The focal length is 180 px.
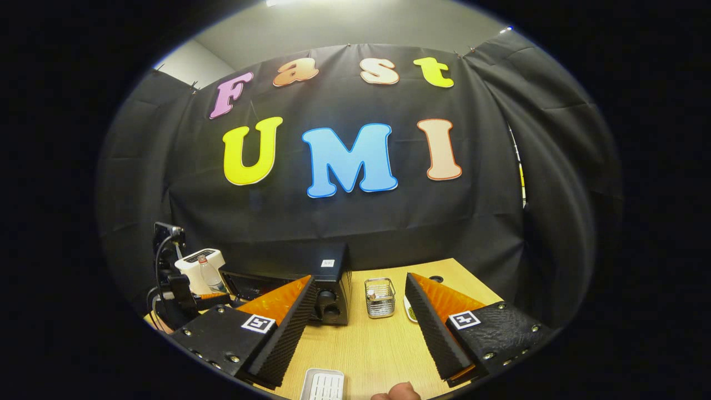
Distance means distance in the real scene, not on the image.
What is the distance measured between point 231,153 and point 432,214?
902mm

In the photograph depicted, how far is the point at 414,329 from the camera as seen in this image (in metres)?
0.308

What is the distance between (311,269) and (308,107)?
66.2cm

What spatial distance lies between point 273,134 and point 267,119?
9.3cm

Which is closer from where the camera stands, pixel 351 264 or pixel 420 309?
pixel 420 309

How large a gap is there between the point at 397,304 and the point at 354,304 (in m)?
0.129

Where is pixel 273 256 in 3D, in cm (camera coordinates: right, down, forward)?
(-23.5, 16.7, 43.7)

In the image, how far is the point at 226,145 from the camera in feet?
1.980

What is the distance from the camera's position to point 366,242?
2.165 feet

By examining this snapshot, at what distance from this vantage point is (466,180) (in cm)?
63.0

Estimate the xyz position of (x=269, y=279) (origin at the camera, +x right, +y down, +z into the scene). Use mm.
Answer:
(-195, 188, 325)

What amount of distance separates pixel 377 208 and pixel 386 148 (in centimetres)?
25.7

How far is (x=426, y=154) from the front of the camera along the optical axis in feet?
2.041

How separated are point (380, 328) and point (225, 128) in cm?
104.3

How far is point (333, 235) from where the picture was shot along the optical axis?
65.9 centimetres

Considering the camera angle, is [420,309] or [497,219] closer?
[420,309]

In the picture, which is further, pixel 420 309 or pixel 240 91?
pixel 240 91

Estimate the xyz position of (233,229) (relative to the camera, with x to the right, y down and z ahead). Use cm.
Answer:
(-56.2, 13.2, 65.8)

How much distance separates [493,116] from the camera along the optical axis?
555mm

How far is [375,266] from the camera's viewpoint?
2.202ft

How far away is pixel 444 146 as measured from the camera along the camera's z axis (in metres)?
0.616
